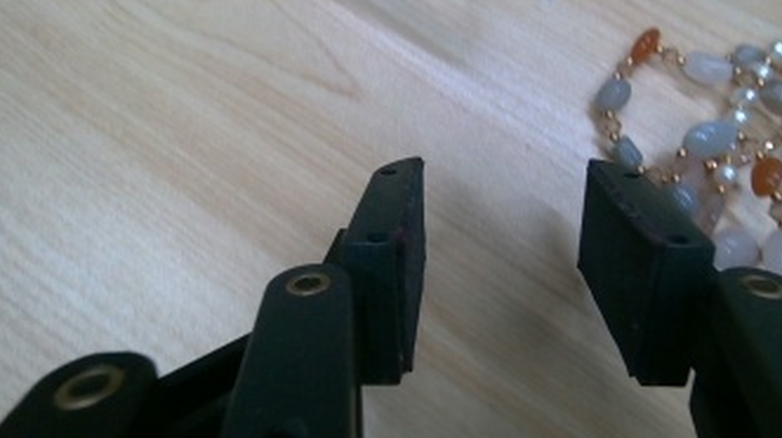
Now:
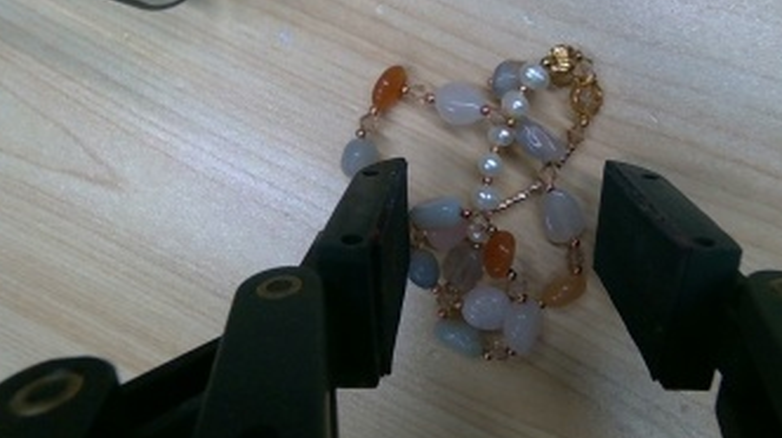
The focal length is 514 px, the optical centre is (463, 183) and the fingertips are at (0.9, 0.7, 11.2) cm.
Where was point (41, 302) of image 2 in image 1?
[236, 200]
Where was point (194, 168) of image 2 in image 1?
[441, 92]
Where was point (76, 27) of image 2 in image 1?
out of view
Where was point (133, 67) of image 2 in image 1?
[402, 2]
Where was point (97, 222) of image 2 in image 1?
[325, 128]
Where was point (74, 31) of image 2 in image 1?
out of view
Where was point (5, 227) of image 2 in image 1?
[223, 119]
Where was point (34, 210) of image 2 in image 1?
[260, 108]
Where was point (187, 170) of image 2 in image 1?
[433, 93]
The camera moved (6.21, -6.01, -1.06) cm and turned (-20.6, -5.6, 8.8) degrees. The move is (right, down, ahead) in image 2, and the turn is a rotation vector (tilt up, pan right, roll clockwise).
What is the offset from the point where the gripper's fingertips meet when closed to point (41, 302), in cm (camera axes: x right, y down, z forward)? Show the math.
Match in image 1: (236, 200)
Lens distortion: small
Corrected for the turn = (236, 200) rotated by (20.6, 5.6, -8.8) degrees = (277, 45)
Disparity in y = 45 - 302 = -257 px
Pixels from centre = 45 - 183 = -138 px
Depth = (focal length * move down - pixels from centre * move ahead) / disparity = (514 * (-6.01) - (-138) * (-1.06)) / (-257) = (-3089.14 - 146.28) / (-257) = -3235.42 / (-257) = 12.6 cm
Right of the camera ~ -10.5 cm
Down from the camera ~ 3.0 cm
Offset = (right, down, depth) - fingertips = (-10.5, 3.0, 12.6) - (0.9, 0.7, 11.2) = (-11.4, 2.3, 1.4) cm
Between the fingers? no
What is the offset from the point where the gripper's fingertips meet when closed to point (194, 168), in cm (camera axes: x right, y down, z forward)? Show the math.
Match in image 1: (441, 92)
Lens distortion: small
Corrected for the turn = (441, 92) rotated by (20.6, 5.6, -8.8) degrees = (461, -119)
Disparity in y = -119 - 168 = -287 px
Pixels from centre = -119 - 183 = -302 px
Depth = (focal length * move down - pixels from centre * move ahead) / disparity = (514 * (-6.01) - (-302) * (-1.06)) / (-287) = (-3089.14 - 320.12) / (-287) = -3409.26 / (-287) = 11.9 cm
Right of the camera = (x - centre x) * depth / focal length = (194 - 463) * 11.9 / 514 = -6.2 cm
Down from the camera = (y - centre y) * depth / focal length = (168 - 183) * 11.9 / 514 = -0.3 cm
Offset = (right, down, depth) - fingertips = (-6.2, -0.3, 11.9) - (0.9, 0.7, 11.2) = (-7.1, -1.0, 0.7) cm
Between the fingers? no
